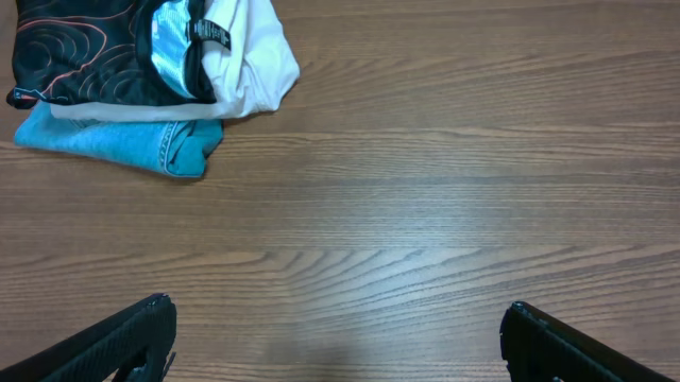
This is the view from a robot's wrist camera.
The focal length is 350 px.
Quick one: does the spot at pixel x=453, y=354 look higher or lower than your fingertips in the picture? The spot at pixel x=453, y=354 is lower in the picture.
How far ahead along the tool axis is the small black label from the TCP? 0.370 m in the pointing direction.
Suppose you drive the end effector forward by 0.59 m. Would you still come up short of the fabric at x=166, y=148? No.
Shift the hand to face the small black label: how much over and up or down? 0.159 m to the left and 0.065 m up, roughly.
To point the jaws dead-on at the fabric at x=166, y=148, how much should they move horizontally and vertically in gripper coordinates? In the tool frame, pointing the fingers straight at the fabric at x=166, y=148 calls for a shift of 0.212 m to the left and 0.063 m down.
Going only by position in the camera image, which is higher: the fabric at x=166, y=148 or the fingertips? The fabric at x=166, y=148 is higher in the camera image.
